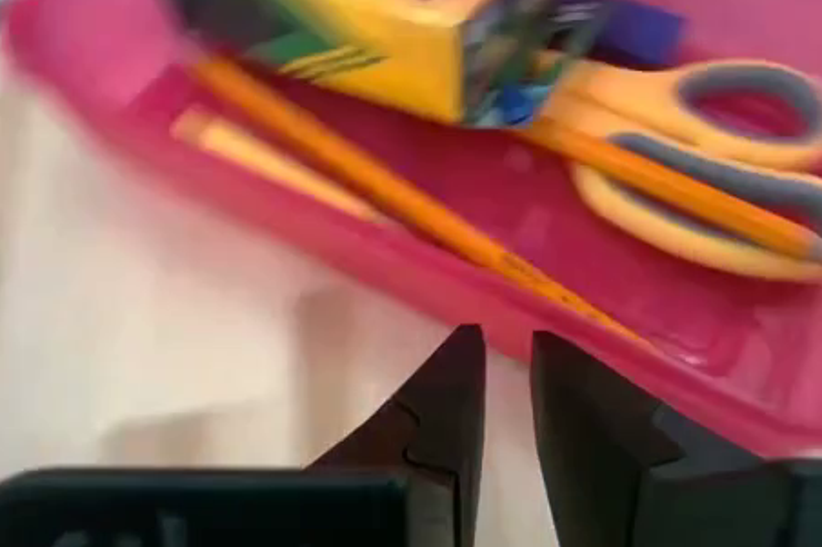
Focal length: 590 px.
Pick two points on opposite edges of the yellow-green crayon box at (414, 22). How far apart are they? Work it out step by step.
Actual size ≈ 10.2 cm
Edges: (186, 22), (544, 22)
Size in the image = 544 - 186 = 358 px
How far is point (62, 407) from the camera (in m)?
0.138
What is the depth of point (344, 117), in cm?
17.6
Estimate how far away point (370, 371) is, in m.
0.141
